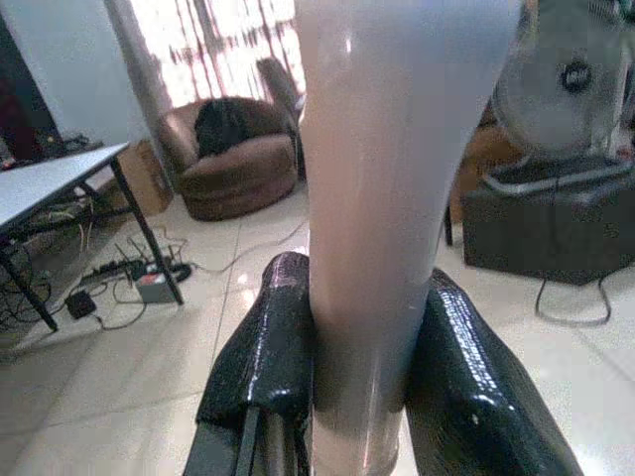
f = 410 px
Of the surface at (328, 392) and the surface at (521, 96), the camera is closer to the surface at (328, 392).
From where the picture was taken, the surface at (545, 72) is about 102.3 cm away.
Judging by eye, the surface at (434, 341) is 6.9 cm from the camera.
Measured from the camera, the surface at (326, 369) is 7.4 cm away.
The depth of the surface at (582, 345) exceeds that of the surface at (312, 271) by 90.2 cm.
The Euclidean distance from the surface at (326, 369) to the surface at (582, 345) measures 111.9 cm.
